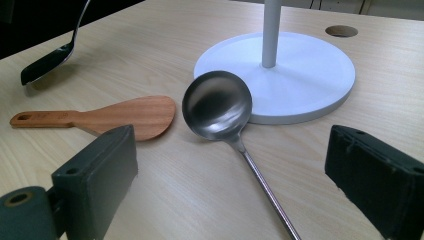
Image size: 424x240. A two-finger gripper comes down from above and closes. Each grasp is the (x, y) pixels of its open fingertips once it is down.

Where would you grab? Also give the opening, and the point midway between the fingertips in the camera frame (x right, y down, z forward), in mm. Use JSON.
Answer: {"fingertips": [[177, 109], [257, 98]], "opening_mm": 83, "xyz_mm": [6, -15, 223]}

